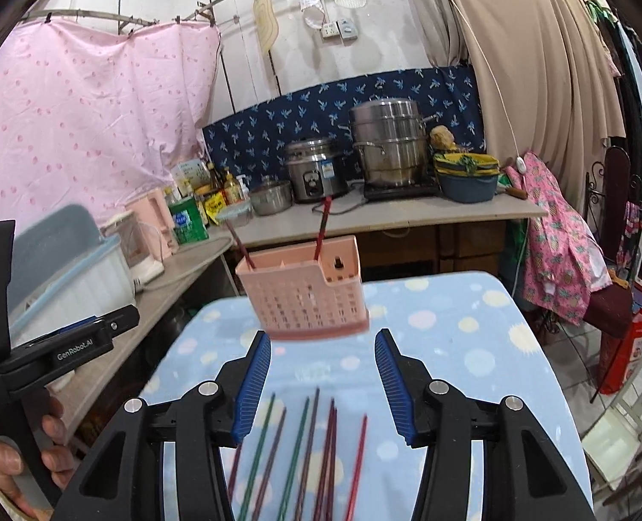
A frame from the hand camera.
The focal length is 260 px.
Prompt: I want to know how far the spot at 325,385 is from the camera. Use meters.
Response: Its depth is about 0.339 m.

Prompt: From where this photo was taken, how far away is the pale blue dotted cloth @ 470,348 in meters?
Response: Maybe 0.327 m.

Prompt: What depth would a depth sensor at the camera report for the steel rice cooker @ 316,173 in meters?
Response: About 1.016 m.

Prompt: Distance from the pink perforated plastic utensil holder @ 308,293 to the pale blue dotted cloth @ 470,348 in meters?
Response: About 0.259 m, straight-line.

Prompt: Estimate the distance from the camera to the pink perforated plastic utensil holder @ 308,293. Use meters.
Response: It's about 0.393 m away.

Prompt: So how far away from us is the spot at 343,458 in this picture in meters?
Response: Its depth is about 0.237 m.

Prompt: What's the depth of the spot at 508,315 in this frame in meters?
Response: Close to 0.357 m.

